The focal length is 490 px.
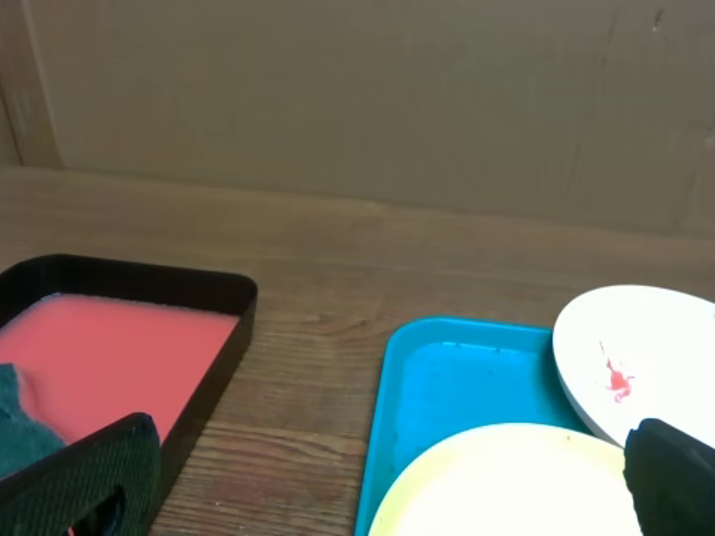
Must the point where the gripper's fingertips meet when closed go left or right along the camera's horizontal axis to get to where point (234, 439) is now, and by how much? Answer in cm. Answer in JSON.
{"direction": "left", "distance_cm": 8.0}

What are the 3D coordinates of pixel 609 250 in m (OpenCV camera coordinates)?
(0.287, -0.020, 0.527)

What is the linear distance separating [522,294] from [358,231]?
7.59 inches

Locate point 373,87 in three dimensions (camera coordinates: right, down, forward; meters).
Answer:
(0.019, -0.210, 0.563)

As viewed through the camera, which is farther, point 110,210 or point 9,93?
point 9,93

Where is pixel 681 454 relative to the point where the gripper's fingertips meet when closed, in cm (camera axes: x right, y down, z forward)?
(4.7, -0.3, -2.0)

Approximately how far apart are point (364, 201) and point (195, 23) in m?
0.279

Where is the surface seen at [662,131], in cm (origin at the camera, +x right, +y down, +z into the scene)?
(35.3, -15.9, 53.3)

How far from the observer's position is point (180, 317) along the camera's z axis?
0.381 meters

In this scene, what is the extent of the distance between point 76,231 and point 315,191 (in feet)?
0.879

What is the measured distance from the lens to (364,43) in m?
0.542

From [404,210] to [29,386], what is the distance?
410mm

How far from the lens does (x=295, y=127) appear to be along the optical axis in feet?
1.964

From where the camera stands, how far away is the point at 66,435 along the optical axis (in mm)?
288

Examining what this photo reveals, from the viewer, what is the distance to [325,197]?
622 mm

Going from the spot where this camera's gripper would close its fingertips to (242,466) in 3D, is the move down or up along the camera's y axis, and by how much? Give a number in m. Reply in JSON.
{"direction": "down", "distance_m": 0.079}

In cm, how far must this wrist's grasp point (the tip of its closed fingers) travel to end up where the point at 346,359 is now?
26.7

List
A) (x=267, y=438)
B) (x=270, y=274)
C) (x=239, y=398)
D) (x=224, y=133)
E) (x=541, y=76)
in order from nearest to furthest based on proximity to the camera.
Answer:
(x=267, y=438) < (x=239, y=398) < (x=270, y=274) < (x=541, y=76) < (x=224, y=133)

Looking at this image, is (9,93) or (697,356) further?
(9,93)

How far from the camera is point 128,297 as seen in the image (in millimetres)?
394

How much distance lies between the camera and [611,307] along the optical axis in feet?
1.195

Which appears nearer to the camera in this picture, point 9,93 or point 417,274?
point 417,274

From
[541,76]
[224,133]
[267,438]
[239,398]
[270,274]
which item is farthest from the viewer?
[224,133]

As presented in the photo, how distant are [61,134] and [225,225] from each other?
0.289 metres

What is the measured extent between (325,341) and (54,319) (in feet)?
0.655

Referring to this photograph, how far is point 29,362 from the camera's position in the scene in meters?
0.336

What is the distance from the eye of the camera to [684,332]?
357 mm
